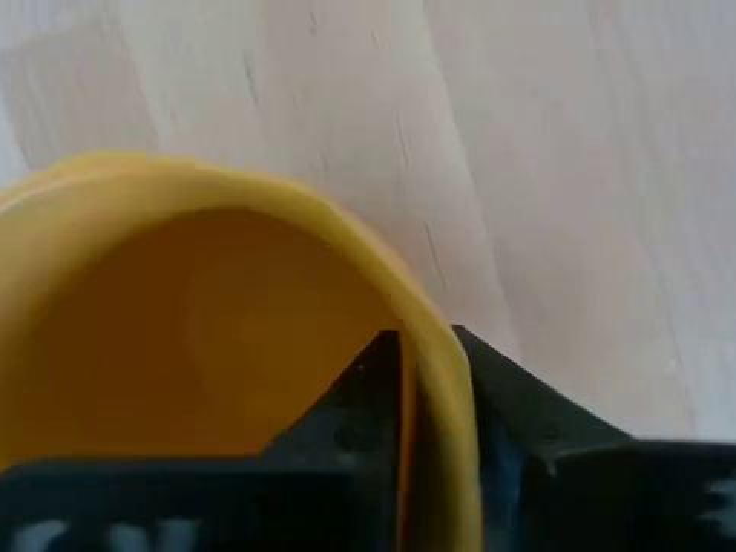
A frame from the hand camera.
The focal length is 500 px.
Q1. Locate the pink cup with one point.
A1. I can't tell, because I don't see any pink cup.

Q2. How far from the camera would you say point <730, 40> is?
A2. 14.7cm.

Q3. How far away does the cup at <216, 338> sit from the point where this was shot?
A3. 15.7cm.

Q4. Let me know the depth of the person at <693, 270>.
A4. I don't see any person in this image.

